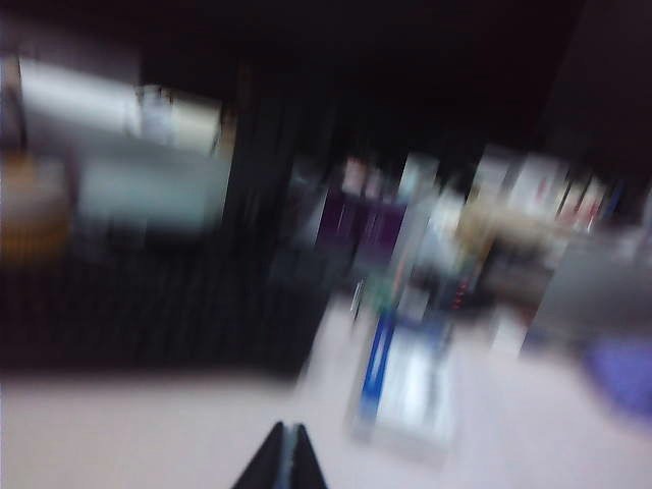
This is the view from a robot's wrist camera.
* **finger-to-white-and-blue box at pixel x=402, y=382 gap:** 0.438 m
